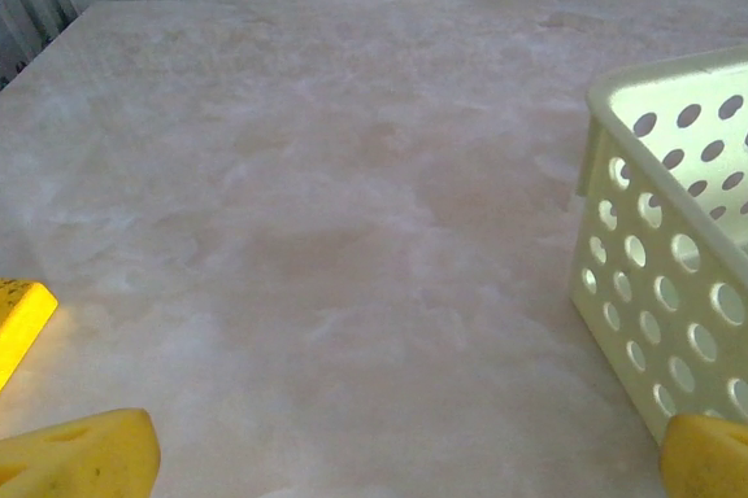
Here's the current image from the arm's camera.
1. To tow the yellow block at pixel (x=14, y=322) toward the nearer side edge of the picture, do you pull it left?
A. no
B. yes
B. yes
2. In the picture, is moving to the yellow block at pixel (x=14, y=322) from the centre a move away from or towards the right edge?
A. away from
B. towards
A. away from
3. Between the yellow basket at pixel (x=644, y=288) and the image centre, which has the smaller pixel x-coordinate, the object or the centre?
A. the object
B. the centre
B. the centre
